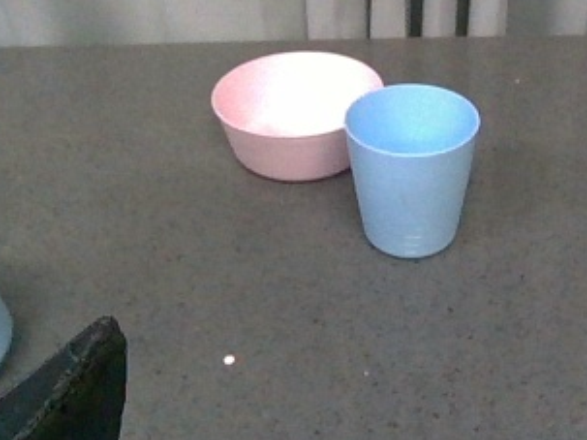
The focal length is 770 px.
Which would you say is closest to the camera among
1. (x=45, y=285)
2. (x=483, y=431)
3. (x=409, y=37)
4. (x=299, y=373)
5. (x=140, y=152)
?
(x=483, y=431)

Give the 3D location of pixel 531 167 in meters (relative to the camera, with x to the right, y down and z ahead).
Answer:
(0.164, -0.036, 0.515)

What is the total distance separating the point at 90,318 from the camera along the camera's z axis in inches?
17.20

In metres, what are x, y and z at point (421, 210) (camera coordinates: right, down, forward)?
(0.071, -0.006, 0.425)

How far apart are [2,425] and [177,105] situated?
0.550 m

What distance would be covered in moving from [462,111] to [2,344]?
0.272 meters

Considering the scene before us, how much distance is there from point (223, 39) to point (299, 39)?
7.0 cm

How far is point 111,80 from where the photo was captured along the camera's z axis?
2.159 ft

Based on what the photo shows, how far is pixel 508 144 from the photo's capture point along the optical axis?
539 millimetres

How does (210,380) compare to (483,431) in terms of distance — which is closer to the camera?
(483,431)

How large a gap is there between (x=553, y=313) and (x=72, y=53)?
1.610 ft

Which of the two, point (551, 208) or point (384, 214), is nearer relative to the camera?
point (384, 214)

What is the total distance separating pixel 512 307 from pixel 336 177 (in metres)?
0.161

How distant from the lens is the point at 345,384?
0.384 metres

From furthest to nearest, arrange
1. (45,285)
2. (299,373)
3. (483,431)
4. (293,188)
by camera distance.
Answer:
1. (293,188)
2. (45,285)
3. (299,373)
4. (483,431)

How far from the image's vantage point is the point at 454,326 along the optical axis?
40.7cm

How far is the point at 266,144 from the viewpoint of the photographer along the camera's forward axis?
503 mm

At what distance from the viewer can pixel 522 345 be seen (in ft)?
1.285

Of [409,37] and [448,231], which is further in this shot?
[409,37]

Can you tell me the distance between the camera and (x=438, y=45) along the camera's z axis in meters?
0.674

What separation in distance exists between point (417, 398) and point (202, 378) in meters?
0.107

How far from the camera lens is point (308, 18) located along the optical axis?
0.696m

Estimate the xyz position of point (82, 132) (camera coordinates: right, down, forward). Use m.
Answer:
(-0.157, -0.067, 0.596)
